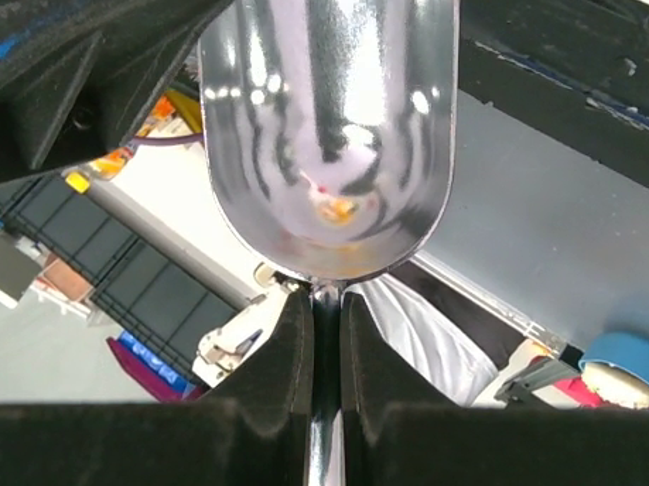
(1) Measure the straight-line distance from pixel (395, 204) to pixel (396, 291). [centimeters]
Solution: Approx. 89.1 centimeters.
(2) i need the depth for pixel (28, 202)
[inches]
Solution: Approx. 102.8 inches.
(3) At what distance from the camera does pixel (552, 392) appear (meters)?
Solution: Approx. 0.841 meters.
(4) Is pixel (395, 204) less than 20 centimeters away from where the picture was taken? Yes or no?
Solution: Yes.
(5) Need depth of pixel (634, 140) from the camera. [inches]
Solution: Approx. 13.3 inches.
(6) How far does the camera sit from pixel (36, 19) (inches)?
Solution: Approx. 3.5 inches.
